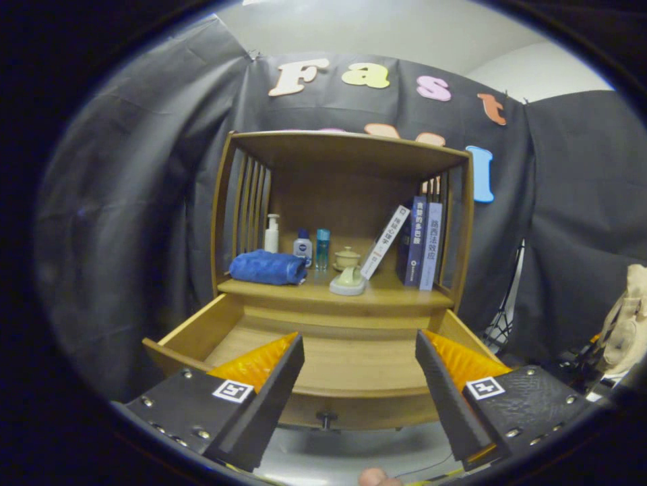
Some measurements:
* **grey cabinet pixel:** Not in the image.
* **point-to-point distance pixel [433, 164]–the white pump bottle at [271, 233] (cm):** 52.0
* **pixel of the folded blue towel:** [267, 267]
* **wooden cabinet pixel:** [344, 162]
